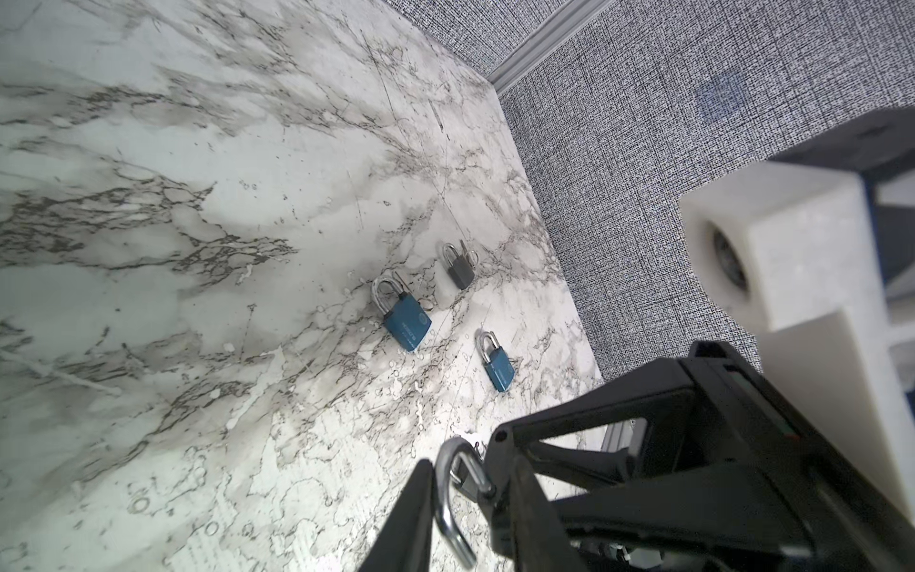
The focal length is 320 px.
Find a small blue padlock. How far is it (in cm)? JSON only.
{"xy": [408, 322], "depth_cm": 27.1}
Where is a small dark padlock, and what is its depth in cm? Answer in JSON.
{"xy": [462, 265], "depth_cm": 37.1}
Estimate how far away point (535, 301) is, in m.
0.528
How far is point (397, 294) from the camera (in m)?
0.289
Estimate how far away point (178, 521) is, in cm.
14.4
